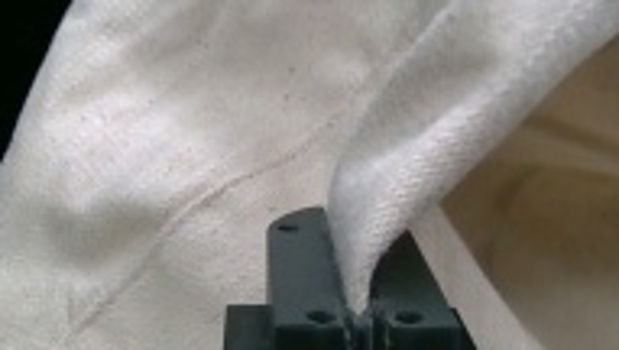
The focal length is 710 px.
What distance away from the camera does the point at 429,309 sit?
84 millimetres

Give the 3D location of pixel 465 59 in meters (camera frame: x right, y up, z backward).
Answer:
(0.022, 0.016, -0.101)

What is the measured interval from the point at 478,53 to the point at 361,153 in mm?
22

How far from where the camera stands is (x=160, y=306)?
0.152 m

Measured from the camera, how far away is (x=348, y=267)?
9.3 centimetres

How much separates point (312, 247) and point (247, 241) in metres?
0.050

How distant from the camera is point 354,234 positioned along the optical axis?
9.6cm

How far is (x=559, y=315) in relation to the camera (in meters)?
0.172

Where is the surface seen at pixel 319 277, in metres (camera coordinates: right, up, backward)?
(0.001, -0.014, -0.093)

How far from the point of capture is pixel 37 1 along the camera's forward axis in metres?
1.180

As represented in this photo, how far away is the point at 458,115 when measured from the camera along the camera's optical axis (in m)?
0.098

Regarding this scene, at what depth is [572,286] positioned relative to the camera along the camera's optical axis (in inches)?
6.78

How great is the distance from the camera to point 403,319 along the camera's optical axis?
83mm

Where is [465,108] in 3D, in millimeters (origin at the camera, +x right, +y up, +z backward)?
(21, 9, -98)
